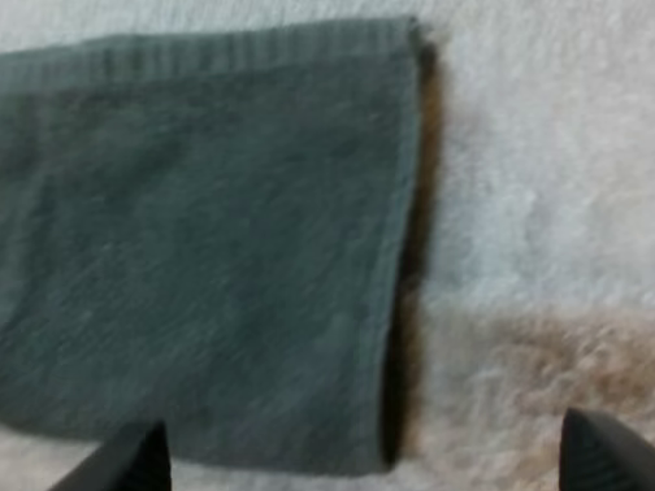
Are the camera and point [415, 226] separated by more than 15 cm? yes
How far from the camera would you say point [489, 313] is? 22.0 cm
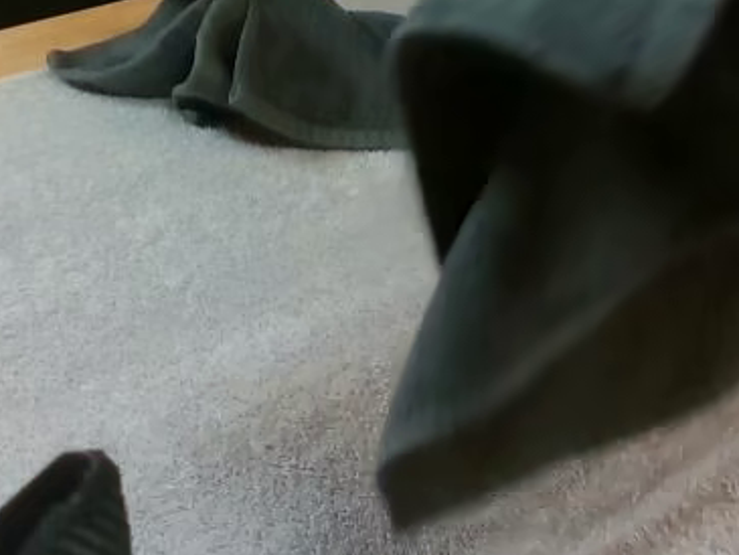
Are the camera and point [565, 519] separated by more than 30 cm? yes
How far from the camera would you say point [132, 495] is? 50.4 cm
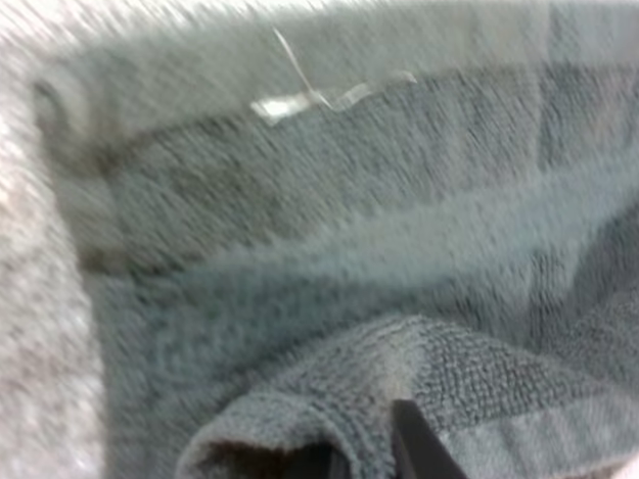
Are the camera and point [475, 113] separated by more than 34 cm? no
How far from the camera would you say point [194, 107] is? 10.7 cm
